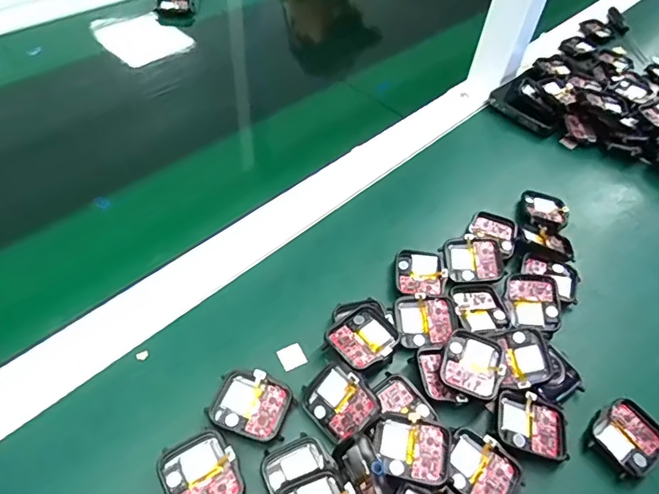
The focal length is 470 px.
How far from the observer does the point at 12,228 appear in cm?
98.1

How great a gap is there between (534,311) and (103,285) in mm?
313

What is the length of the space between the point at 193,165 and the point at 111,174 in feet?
2.399

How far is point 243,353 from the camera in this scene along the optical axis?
313mm

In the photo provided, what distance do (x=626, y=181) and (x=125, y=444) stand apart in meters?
0.479

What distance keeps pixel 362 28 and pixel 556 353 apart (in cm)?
120.0

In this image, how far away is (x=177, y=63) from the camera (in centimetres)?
103.0

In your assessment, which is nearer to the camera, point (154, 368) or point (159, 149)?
point (154, 368)

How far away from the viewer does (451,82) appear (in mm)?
721

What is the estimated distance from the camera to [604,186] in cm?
44.8

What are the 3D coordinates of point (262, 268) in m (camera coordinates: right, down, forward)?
(-0.050, 0.017, 0.354)

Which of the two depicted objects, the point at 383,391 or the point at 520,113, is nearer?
the point at 383,391

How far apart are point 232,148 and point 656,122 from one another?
41.8 cm

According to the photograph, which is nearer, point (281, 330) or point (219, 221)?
point (281, 330)

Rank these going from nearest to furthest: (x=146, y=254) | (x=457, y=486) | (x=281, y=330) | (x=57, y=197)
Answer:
(x=457, y=486)
(x=281, y=330)
(x=146, y=254)
(x=57, y=197)

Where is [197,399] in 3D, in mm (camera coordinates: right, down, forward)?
(-82, 96, 296)

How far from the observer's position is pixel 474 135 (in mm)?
477

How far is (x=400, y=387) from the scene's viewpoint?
29.1cm

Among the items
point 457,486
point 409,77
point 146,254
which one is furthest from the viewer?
point 409,77

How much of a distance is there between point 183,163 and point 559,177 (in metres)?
0.350

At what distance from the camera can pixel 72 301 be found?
33.8 cm

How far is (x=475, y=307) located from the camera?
340 millimetres

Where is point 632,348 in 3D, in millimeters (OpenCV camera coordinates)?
(220, 74, 340)
